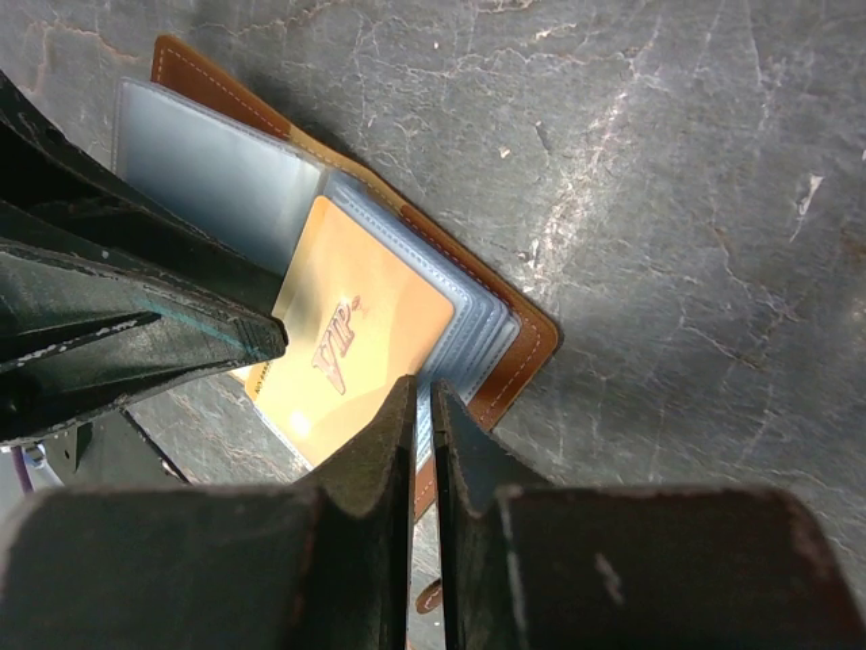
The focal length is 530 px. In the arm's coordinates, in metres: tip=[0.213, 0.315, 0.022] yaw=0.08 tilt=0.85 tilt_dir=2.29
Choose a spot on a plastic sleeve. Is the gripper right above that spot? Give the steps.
Plastic sleeve: pixel (475, 325)
Where the gripper would land: (448, 376)
Gap right in the image ~ 0.015 m
Gap up in the image ~ 0.019 m
Image right, in the arm's axes = (cos(yaw), sin(yaw)) = (cos(0.08), sin(0.08)) = (0.997, 0.080)
Image up, in the arm's axes = (-sin(yaw), cos(yaw)) = (-0.080, 0.997)
Move = gap right * image right + gap up * image up = 0.015 * (0.997, 0.080) + 0.019 * (-0.080, 0.997) = (0.013, 0.020) m
Goal = tip + move = (0.213, 0.315) + (0.013, 0.020) = (0.226, 0.335) m
Distance to move = sqrt(0.013**2 + 0.020**2) = 0.024 m
Lined up (within 0.02 m)? 0.024 >= 0.02, so no
